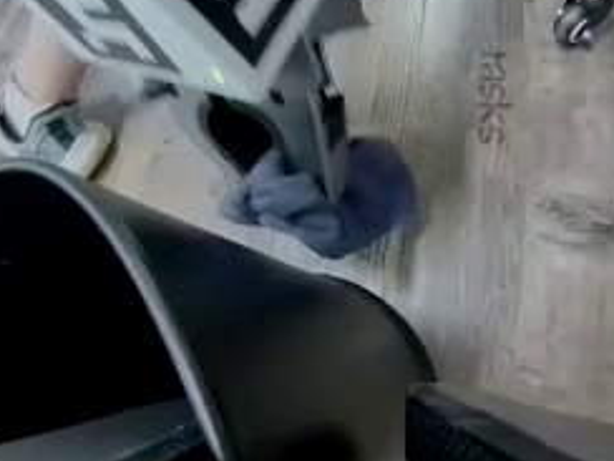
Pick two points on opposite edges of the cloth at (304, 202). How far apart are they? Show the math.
Real size ~ 12.6 cm
Opposite edges: (222, 210), (417, 192)
Apparent size = sqrt((417 - 222)**2 + (210 - 192)**2) = 196 px
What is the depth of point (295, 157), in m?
0.188
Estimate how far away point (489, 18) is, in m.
0.354
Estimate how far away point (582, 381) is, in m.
0.234
